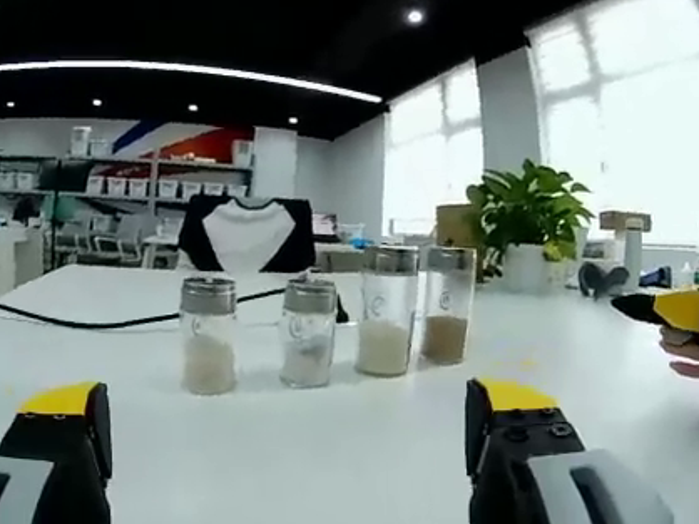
Please determine how far apart the potted plant at column 527, row 213 and the white table at column 296, row 486 are.
Answer:
About 0.92 m
Work out whether the white table at column 296, row 486 or the potted plant at column 527, row 213 is the more distant one.
Answer:
The potted plant
need distance the spot at column 42, row 245 to the spot at column 214, row 169
Answer:
About 2.70 m
